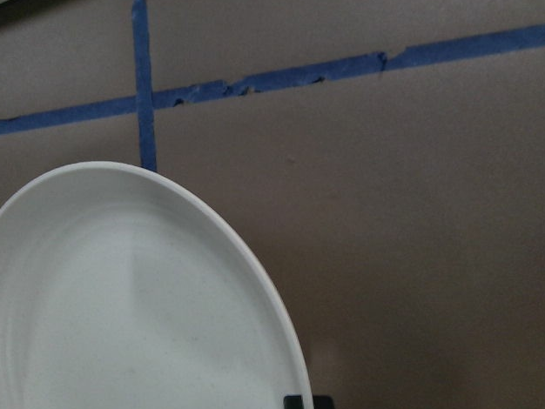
How far does the camera sit from pixel <230, 180>?
A: 20.5cm
B: 11.7cm
C: 6.7cm
Answer: A
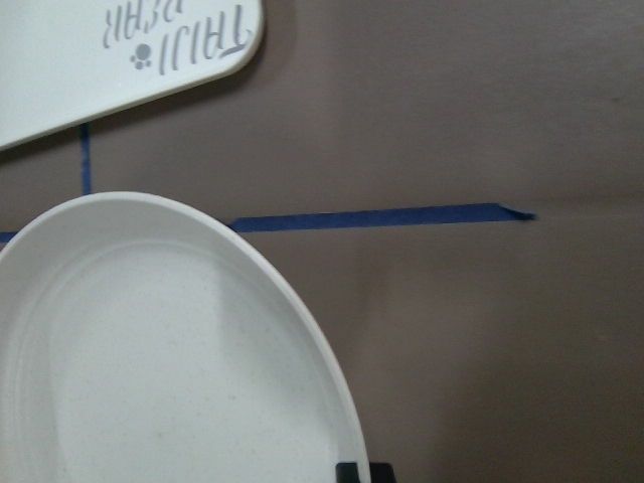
How far does the camera sit from pixel <240, 294>?
A: 33.4cm
B: 63.0cm
C: 17.8cm
Answer: C
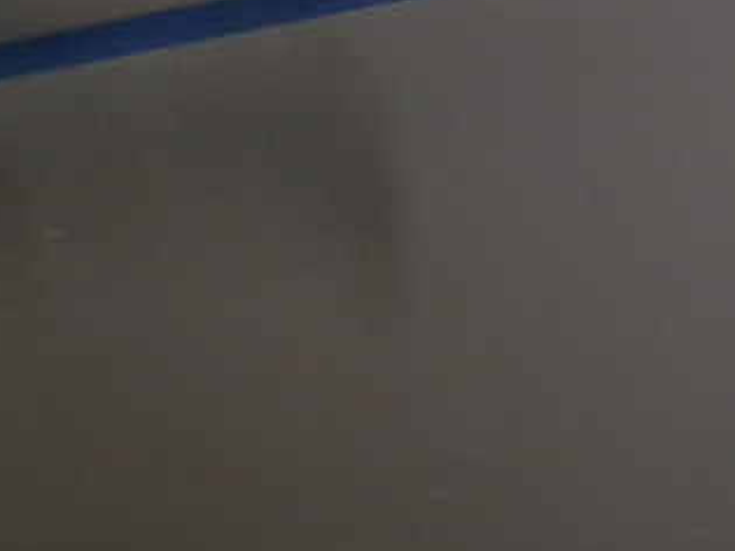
How far does the camera sit from pixel <267, 489>?
A: 30.9cm
B: 74.3cm
C: 47.9cm
Answer: A
